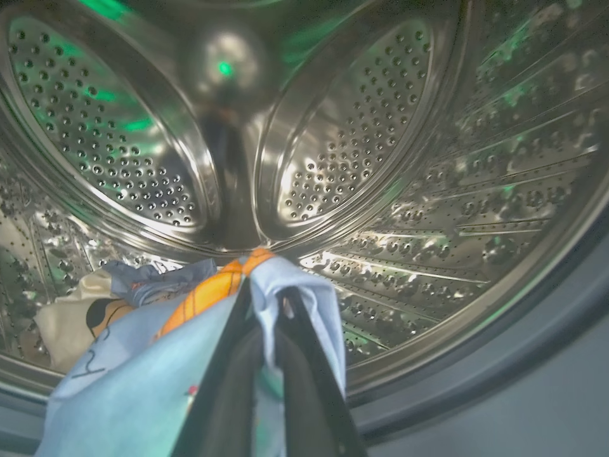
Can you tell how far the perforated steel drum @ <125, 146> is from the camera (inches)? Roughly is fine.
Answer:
Its depth is about 14in.
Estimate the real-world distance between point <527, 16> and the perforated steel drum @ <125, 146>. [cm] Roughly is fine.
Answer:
About 42cm.
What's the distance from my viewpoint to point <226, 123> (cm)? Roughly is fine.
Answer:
It's 34cm away.
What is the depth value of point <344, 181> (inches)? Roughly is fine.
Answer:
It's about 17in away.
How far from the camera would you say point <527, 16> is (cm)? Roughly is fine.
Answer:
The camera is 29cm from point <527, 16>.
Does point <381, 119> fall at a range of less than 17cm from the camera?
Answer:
no
